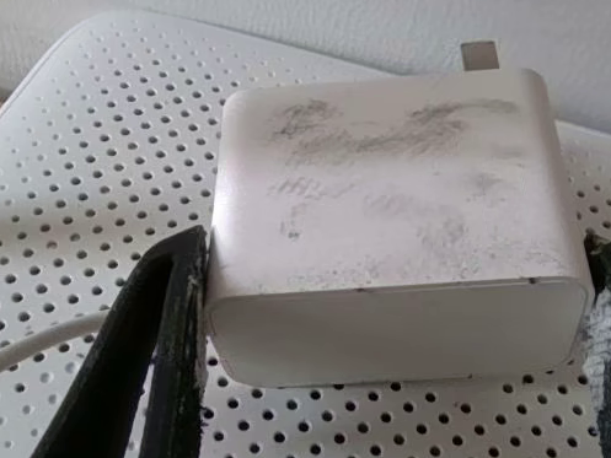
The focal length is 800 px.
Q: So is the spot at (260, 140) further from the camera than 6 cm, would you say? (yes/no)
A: yes
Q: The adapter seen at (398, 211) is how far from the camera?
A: The adapter seen at (398, 211) sits about 13.0 cm away.
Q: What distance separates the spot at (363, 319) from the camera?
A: Roughly 12.7 cm from the viewpoint.
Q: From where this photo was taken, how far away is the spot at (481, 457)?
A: 13.5 cm or so.
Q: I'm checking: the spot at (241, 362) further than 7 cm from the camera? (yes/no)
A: yes
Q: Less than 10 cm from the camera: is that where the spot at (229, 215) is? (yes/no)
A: no
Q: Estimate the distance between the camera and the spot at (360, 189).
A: Maybe 13.4 cm.
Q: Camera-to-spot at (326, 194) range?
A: Its depth is about 13.4 cm.
